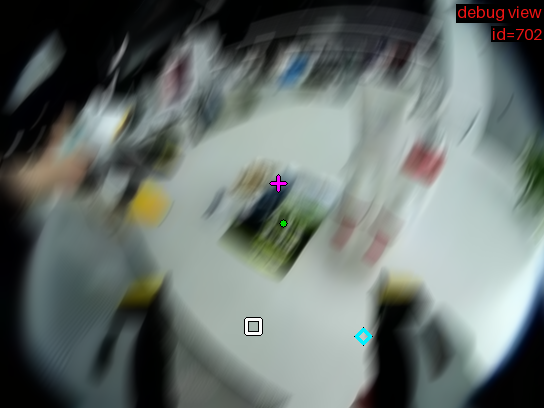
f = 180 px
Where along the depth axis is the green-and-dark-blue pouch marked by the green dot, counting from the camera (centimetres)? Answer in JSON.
{"estimate_cm": 24.9}
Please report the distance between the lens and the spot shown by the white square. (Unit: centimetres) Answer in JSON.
{"estimate_cm": 15.5}
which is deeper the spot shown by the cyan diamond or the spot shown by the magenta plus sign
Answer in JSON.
{"estimate": "spot shown by the magenta plus sign"}
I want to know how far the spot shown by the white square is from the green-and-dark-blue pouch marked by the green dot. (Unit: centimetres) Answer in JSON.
{"estimate_cm": 14.2}
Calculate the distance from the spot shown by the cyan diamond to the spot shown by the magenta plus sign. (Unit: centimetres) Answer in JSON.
{"estimate_cm": 27.0}
